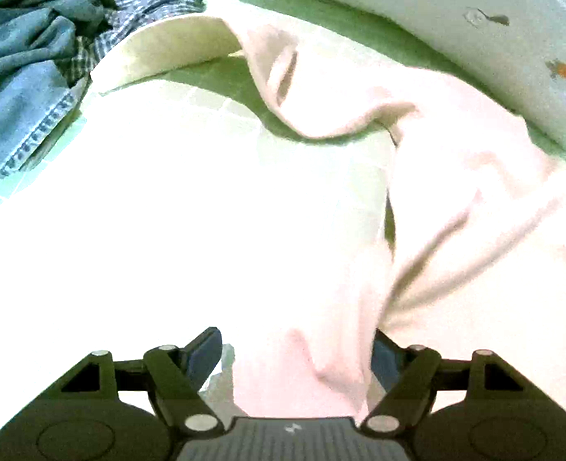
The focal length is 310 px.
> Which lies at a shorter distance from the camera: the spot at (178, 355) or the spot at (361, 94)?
Closer: the spot at (178, 355)
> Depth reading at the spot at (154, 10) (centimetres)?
Around 30.8 centimeters.
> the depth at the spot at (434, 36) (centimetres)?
Roughly 29.8 centimeters from the viewpoint.
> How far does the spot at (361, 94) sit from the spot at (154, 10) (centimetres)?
I'd say 29.6 centimeters.
